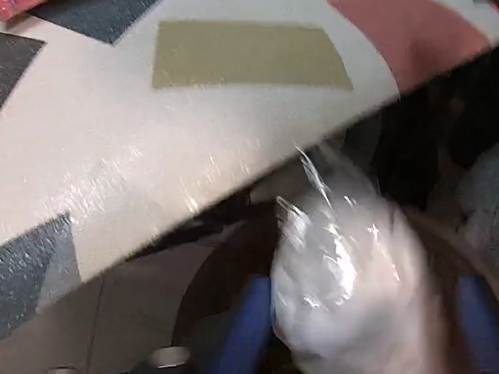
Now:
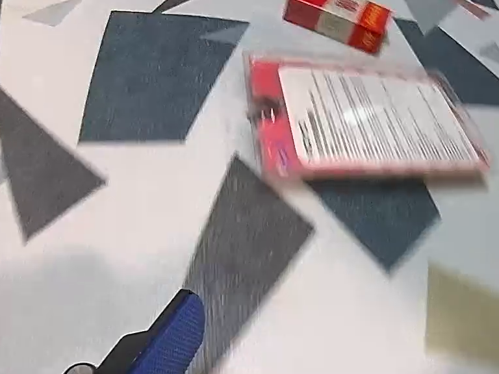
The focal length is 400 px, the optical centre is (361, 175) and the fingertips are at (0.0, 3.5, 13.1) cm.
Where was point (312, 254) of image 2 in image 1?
[38, 62]
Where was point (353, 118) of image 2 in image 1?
out of view
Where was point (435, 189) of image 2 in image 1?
out of view
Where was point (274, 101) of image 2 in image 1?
out of view
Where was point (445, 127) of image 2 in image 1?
out of view
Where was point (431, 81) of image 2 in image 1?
out of view
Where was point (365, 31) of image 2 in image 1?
out of view
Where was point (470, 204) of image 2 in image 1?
out of view
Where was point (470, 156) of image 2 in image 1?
out of view
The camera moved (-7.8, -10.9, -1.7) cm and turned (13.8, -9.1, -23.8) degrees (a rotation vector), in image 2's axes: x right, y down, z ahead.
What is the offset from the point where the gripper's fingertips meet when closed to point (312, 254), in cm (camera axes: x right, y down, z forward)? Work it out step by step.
Same point in image 1: (38, 62)
Lens distortion: too large to triangulate
Estimated depth ≈ 19.3 cm
Right of the camera = (x - centre x) * depth / focal length = (312 - 361) * 19.3 / 400 = -2.4 cm
Down from the camera = (y - centre y) * depth / focal length = (254 - 175) * 19.3 / 400 = 3.8 cm
From the fingertips = (right, down, depth) - fingertips = (-2.4, 3.8, 19.3) - (0.0, 3.5, 13.1) = (-2.4, 0.3, 6.2) cm
Between the fingers? no
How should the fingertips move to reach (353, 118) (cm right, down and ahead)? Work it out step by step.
Same point in image 1: out of view, so can't triangulate
Estimated depth ≈ 24.9 cm
Right of the camera = (x - centre x) * depth / focal length = (353 - 361) * 24.9 / 400 = -0.5 cm
Down from the camera = (y - centre y) * depth / focal length = (118 - 175) * 24.9 / 400 = -3.5 cm
From the fingertips = (right, down, depth) - fingertips = (-0.5, -3.5, 24.9) - (0.0, 3.5, 13.1) = (-0.5, -7.0, 11.8) cm
Between the fingers? no
